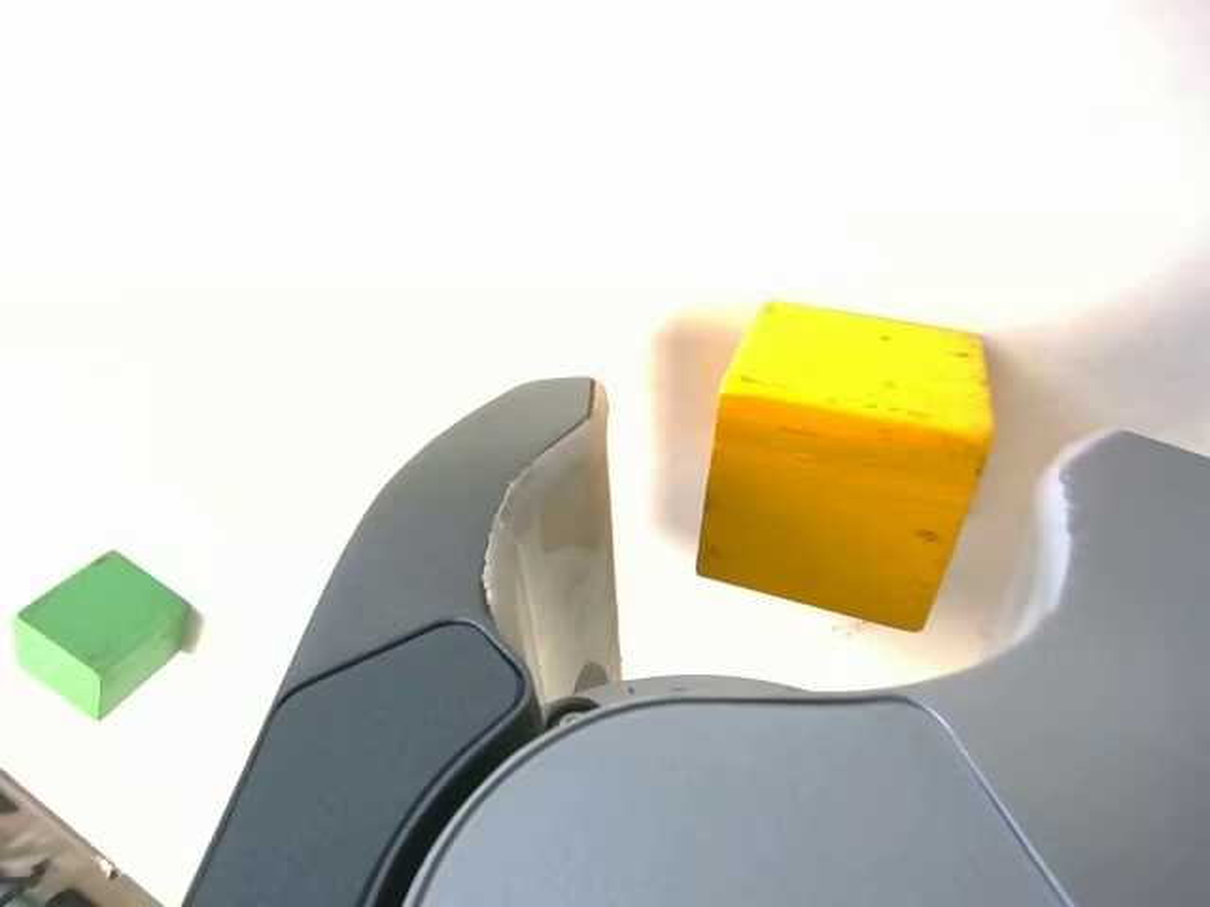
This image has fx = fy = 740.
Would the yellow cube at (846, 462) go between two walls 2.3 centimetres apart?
nope

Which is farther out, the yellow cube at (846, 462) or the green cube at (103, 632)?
the green cube

